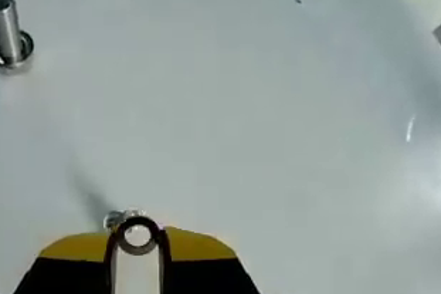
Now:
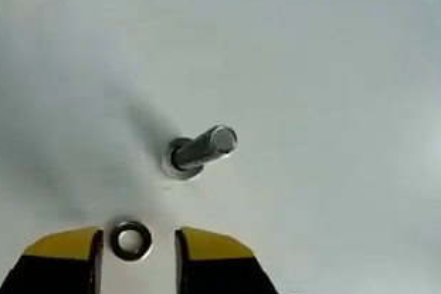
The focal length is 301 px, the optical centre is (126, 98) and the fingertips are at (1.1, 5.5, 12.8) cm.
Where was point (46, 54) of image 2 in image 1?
[26, 138]
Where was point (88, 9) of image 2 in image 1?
[60, 103]
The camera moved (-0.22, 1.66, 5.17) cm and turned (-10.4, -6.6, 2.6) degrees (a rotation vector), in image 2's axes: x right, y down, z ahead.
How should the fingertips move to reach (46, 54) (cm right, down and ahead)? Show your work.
Same point in image 1: (26, 138)
Lens distortion: too large to triangulate
Depth ≈ 14.8 cm
Right of the camera ≈ -4.1 cm
Down from the camera ≈ -2.2 cm
From the fingertips = (right, down, depth) − fingertips = (-4.1, -2.2, 14.8) − (1.1, 5.5, 12.8) = (-5.2, -7.7, 2.0) cm
Is that point where the fingertips would close? no
